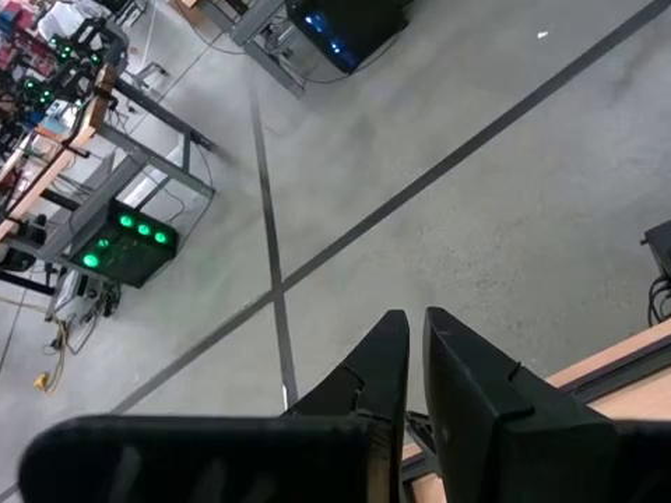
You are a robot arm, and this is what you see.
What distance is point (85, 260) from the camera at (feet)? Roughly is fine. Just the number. 10
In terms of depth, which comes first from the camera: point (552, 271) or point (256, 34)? point (552, 271)
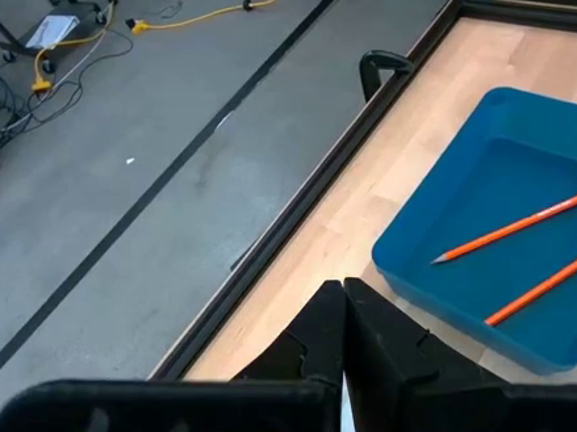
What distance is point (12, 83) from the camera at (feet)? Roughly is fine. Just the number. 9
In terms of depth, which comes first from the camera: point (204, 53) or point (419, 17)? point (419, 17)
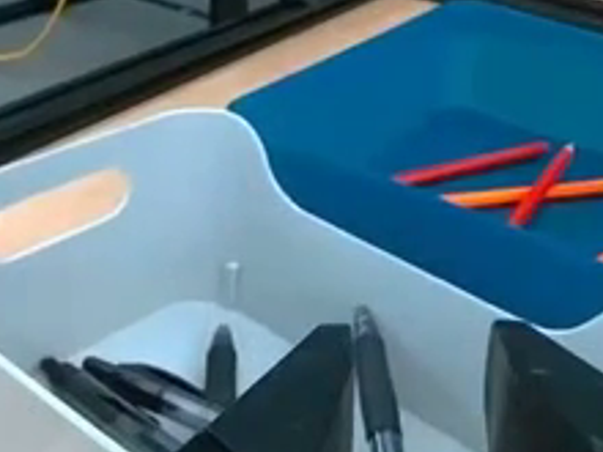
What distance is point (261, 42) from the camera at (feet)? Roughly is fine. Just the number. 2
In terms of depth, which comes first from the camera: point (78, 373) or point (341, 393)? point (341, 393)
